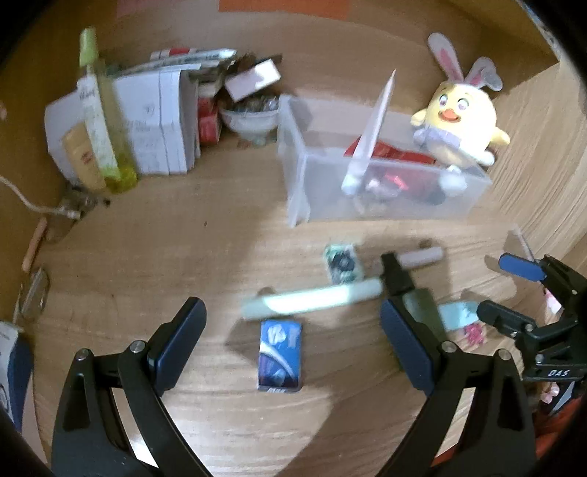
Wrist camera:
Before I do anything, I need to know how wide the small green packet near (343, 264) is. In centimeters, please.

Just about 2.8 cm.

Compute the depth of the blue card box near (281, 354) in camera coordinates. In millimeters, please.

Estimated at 134 mm.

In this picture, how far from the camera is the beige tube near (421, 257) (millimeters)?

192 mm, roughly.

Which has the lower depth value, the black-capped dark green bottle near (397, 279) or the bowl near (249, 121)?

the black-capped dark green bottle

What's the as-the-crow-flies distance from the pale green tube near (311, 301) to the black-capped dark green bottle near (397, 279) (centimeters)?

Approximately 6.6 cm.

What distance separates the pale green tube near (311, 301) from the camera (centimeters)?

That's 15.6 cm.

